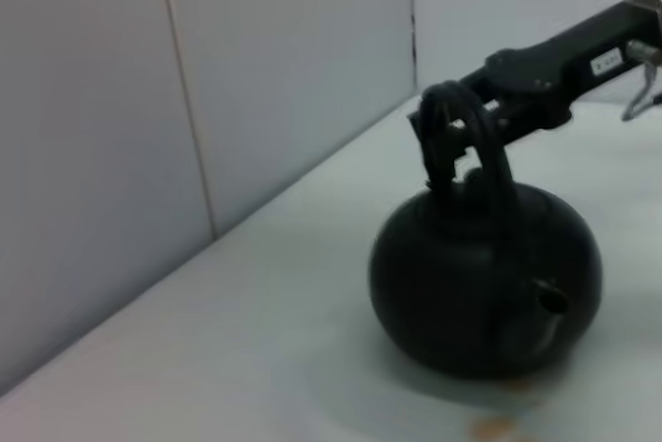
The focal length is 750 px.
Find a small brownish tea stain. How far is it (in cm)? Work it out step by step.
Location: (488, 431)
Endpoints: (470, 430), (512, 430)
Size in pixels = 512 - 470 = 42 px
Physical size: about 2.2 cm
Depth = focal length * physical size / size in pixels = 750 * 2.2 / 42 = 39.3 cm
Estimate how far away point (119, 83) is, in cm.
49.5
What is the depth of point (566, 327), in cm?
39.3
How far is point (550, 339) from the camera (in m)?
0.377
